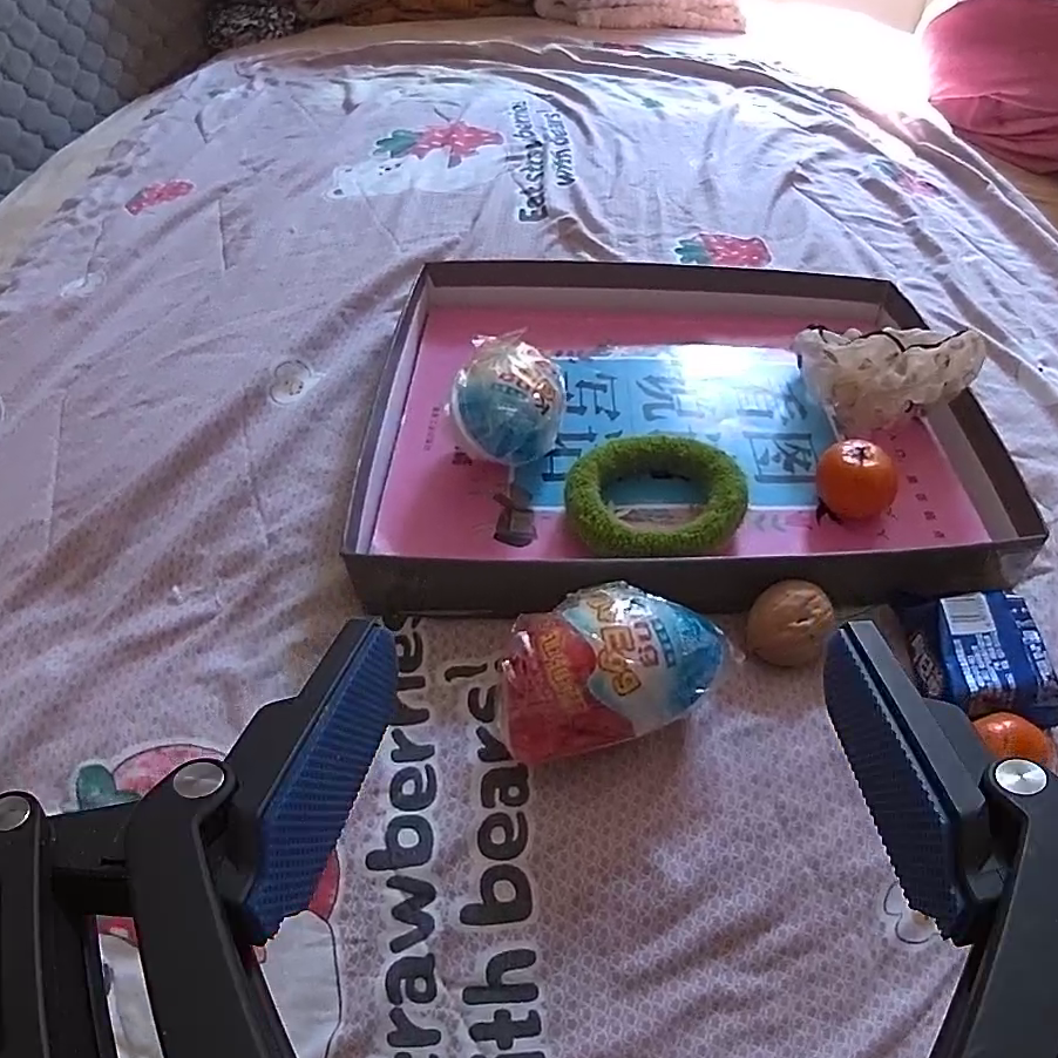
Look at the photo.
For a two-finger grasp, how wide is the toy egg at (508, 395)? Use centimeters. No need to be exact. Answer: 5
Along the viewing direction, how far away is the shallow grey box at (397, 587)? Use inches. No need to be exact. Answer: 10
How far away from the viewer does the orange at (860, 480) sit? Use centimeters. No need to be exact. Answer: 31
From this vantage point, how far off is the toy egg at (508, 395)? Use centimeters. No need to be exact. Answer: 30
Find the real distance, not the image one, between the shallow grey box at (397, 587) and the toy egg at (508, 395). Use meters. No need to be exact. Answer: 0.09
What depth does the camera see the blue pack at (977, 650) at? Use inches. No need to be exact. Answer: 10
